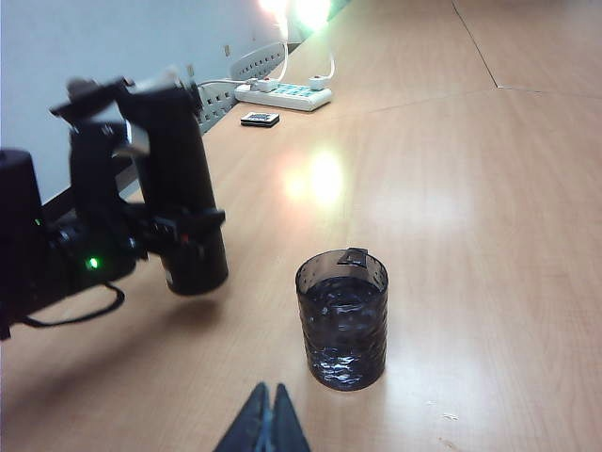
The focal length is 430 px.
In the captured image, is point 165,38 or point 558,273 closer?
point 558,273

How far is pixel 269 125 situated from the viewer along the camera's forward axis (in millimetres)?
1023

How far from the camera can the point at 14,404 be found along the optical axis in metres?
0.392

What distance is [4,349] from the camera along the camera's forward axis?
45.7cm

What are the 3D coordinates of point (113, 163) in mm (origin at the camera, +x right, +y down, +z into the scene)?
(-161, -51, 359)

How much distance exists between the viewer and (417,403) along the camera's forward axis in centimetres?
35.6

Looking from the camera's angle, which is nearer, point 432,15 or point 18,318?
point 18,318

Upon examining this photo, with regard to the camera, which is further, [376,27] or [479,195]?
[376,27]

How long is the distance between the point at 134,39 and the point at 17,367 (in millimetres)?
2988

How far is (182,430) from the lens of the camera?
355 mm

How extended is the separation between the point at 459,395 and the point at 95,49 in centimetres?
289.5

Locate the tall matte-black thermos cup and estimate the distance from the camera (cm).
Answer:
(183, 194), 40.0 cm

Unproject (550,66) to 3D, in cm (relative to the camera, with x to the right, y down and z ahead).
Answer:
(69.8, -45.2, 122.7)

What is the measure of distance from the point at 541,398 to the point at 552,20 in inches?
80.24

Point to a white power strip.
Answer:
(282, 93)

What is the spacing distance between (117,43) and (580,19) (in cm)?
258.8

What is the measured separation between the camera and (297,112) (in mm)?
1092

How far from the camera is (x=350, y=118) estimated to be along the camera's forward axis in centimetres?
101.6

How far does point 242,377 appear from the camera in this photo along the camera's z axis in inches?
15.59
